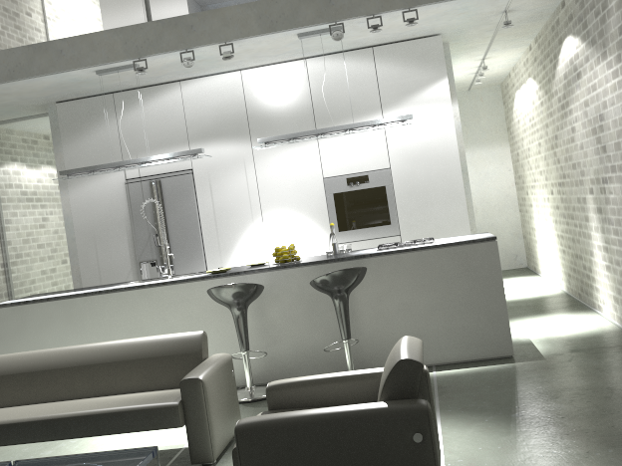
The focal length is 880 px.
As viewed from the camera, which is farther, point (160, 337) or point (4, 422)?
point (160, 337)

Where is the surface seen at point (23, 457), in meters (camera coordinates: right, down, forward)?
(-1.98, 1.55, 6.02)

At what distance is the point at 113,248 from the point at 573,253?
16.5 feet

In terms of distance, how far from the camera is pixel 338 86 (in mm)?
9167

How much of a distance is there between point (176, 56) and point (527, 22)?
12.1 ft

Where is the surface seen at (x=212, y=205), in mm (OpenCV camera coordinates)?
(-1048, -292, 9375)

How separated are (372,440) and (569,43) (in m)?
5.69

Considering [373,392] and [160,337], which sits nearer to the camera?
[373,392]

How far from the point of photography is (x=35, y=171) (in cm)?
1028

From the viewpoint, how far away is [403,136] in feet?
29.9

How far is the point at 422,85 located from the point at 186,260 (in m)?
3.07

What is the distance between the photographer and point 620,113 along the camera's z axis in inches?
266

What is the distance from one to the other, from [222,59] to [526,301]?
4846 mm

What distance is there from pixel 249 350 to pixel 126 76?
3.30 meters

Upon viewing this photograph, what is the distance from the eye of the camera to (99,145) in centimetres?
951

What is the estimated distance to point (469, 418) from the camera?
547 centimetres

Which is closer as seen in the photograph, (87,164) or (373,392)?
(373,392)

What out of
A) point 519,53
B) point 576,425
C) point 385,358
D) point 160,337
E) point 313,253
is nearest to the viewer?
point 576,425

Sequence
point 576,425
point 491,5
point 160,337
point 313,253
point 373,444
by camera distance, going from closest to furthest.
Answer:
point 373,444 < point 576,425 < point 160,337 < point 491,5 < point 313,253

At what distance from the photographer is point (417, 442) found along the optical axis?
3.68 m

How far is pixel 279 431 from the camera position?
12.3 feet

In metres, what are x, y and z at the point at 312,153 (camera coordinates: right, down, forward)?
(0.01, -0.83, 9.23)

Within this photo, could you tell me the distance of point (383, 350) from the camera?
7.32m
